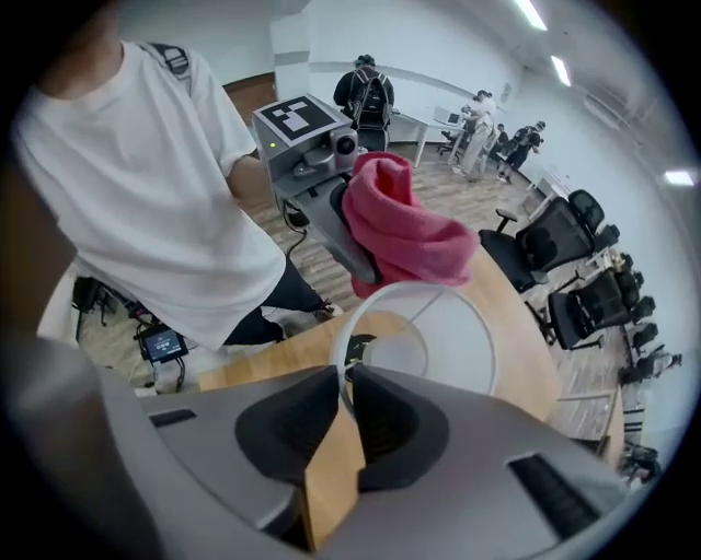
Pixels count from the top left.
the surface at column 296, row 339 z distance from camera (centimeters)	43.4
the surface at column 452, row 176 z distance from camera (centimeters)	233.0
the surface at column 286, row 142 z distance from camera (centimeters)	10.4
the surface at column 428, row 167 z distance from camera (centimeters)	238.9
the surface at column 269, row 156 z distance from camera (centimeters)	10.2
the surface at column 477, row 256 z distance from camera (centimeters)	58.1
